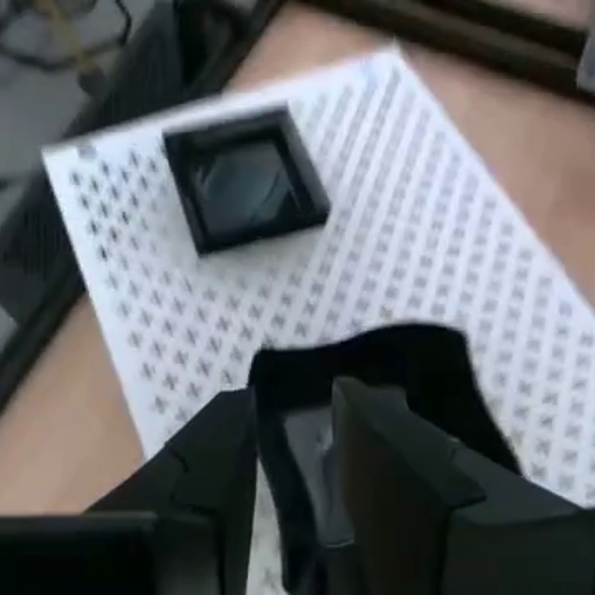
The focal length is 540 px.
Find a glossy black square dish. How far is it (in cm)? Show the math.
Pixel: (243, 172)
Opposite edges: (181, 194), (311, 162)
Apparent size = √((311 − 181)² + (194 − 162)²) = 134 px
Real size ≈ 6.4 cm
Distance from the camera = focal length × real size ÷ apparent size = 540 × 6.4 ÷ 134 = 25.8 cm
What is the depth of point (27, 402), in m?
0.372
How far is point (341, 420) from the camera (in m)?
0.097
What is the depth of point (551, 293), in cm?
25.9
